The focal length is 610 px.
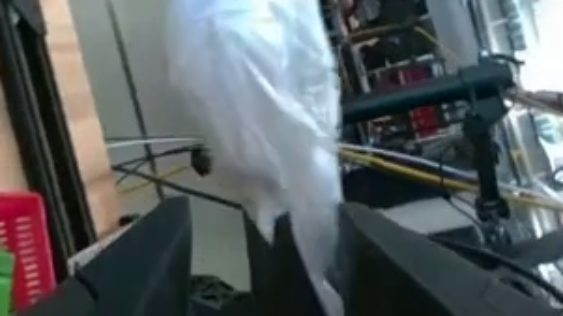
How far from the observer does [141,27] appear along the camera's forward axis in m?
3.213

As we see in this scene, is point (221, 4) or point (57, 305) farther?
point (221, 4)

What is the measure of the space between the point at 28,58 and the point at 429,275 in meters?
0.637

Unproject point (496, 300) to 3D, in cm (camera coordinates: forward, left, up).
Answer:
(7.3, -2.4, -1.6)

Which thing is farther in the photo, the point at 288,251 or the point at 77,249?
the point at 77,249

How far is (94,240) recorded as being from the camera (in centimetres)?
67.1

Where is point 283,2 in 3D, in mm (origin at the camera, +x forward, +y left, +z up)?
(129, 0, 33)

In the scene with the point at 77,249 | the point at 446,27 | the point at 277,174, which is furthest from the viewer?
the point at 446,27

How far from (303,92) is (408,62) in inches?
193.42

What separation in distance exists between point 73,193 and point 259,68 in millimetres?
576

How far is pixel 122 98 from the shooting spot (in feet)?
9.278

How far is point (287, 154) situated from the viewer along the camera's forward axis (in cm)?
12.3

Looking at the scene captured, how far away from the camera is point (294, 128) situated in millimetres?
122

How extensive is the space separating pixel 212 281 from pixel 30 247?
0.172 metres

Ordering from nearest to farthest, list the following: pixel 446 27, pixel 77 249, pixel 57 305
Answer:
pixel 57 305 → pixel 77 249 → pixel 446 27

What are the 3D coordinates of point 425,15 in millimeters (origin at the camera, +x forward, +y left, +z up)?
(4850, -1115, 1120)

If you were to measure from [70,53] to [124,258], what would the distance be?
27.98 inches

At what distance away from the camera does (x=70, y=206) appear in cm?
65.0

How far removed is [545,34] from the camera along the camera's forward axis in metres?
4.754

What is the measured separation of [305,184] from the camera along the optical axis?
0.420 ft

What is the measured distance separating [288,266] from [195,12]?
0.059m

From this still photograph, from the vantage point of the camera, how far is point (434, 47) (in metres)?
4.831
